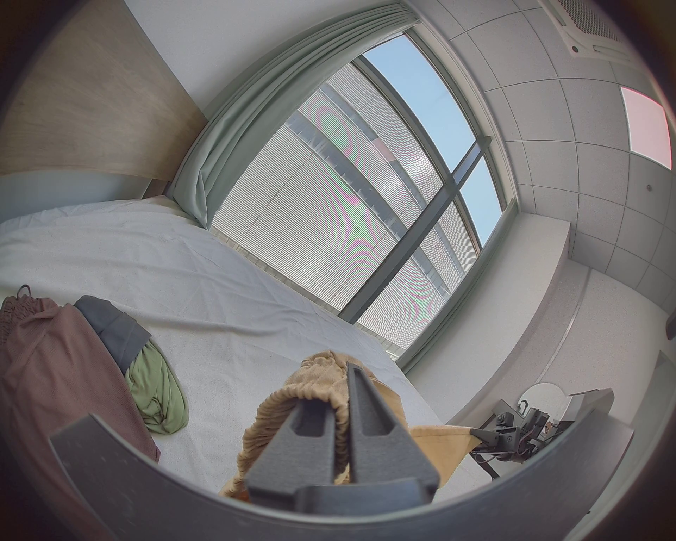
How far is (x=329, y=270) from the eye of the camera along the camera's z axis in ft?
4.599

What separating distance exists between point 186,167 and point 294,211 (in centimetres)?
68.5

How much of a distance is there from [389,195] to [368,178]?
236 mm

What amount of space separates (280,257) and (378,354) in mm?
998

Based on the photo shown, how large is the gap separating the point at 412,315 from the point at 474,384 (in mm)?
987

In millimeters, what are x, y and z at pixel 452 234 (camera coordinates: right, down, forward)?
(1216, -386, 1709)

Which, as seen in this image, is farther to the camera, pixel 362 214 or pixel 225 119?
pixel 362 214

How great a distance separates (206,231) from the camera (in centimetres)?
87.2

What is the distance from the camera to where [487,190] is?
1.740m

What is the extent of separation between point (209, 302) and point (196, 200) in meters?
0.646

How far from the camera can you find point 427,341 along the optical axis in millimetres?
1860

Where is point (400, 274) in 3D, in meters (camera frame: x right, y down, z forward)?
(0.559, 0.025, 1.581)

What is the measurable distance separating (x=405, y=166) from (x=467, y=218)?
3.115ft

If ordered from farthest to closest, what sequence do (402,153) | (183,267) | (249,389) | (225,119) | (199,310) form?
(402,153) > (225,119) > (183,267) > (199,310) > (249,389)

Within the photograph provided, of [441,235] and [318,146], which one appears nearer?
[318,146]

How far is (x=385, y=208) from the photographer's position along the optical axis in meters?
1.413

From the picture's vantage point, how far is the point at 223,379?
1.037 ft

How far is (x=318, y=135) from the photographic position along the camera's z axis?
3.373ft

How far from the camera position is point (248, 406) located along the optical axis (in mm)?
302

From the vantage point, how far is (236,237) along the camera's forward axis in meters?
1.050

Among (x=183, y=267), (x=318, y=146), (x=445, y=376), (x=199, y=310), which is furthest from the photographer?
(x=445, y=376)

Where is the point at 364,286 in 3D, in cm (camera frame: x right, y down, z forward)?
(24.1, 13.5, 158.9)

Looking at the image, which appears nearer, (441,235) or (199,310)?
(199,310)
